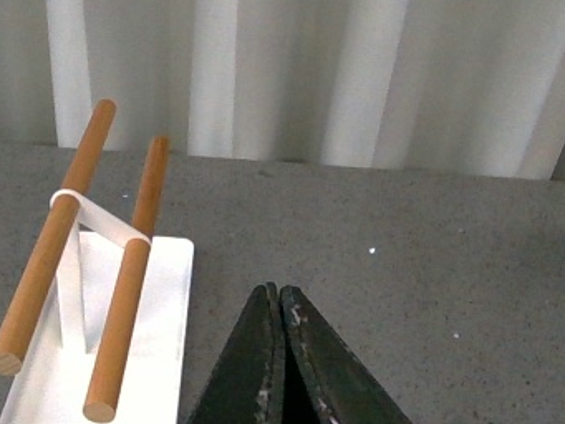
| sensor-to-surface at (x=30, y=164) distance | 25.4 in |
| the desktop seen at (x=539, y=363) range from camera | 20.0 in |
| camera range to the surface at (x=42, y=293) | 11.7 in |
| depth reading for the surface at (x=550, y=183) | 28.9 in |
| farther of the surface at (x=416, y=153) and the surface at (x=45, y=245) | the surface at (x=416, y=153) |
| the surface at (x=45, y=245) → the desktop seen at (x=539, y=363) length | 14.4 in |
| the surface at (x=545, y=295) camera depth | 22.5 in |
